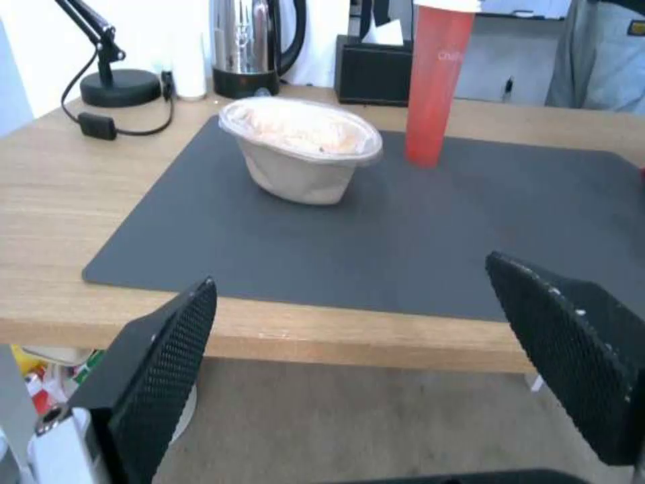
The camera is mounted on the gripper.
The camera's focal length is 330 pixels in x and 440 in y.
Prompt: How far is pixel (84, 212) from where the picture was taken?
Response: 0.372 m

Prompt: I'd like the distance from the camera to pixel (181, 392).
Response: 0.093 m

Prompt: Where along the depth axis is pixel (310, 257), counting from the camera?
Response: 0.338 m

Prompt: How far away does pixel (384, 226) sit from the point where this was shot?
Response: 0.389 m

